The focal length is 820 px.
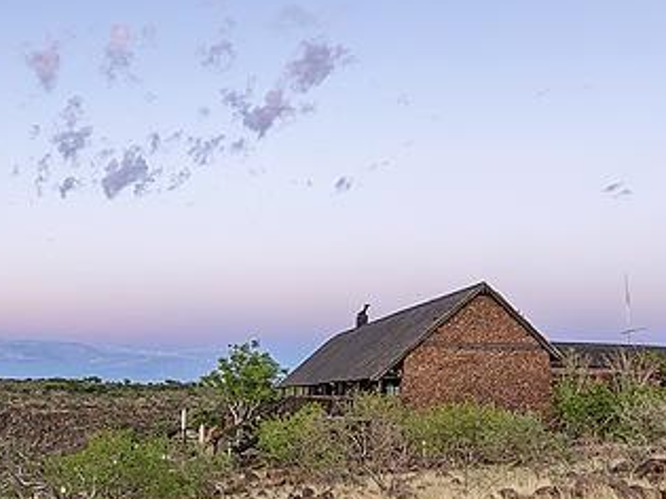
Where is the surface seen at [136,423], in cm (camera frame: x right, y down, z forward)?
(-1249, 1125, 5034)

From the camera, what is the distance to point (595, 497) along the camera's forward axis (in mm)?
13763

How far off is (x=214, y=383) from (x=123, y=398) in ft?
124

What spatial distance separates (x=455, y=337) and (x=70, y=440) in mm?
24117

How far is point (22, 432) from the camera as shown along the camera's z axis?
158 ft

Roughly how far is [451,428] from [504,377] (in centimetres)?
1255

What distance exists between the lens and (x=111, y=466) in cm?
1507

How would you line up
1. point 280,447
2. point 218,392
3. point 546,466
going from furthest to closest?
point 218,392 > point 280,447 > point 546,466

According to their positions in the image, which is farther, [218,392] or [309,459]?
[218,392]

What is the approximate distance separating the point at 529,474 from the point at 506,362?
1624 cm

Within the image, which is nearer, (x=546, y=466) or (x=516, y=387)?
(x=546, y=466)

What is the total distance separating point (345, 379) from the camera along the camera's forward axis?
116ft

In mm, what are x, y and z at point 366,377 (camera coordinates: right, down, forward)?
(1213, 5172, 33027)

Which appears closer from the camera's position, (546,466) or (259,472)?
(546,466)

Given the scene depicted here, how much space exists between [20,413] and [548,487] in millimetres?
46985

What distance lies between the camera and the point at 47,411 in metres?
55.3

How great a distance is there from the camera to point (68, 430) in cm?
4883

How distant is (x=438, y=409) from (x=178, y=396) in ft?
168

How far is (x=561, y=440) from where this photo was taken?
78.6ft

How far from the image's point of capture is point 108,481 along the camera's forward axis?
15102mm

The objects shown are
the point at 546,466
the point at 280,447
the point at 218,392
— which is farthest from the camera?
the point at 218,392

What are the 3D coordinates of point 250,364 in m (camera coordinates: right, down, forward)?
(-3.32, 4.70, 32.63)

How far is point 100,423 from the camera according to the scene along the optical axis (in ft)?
166
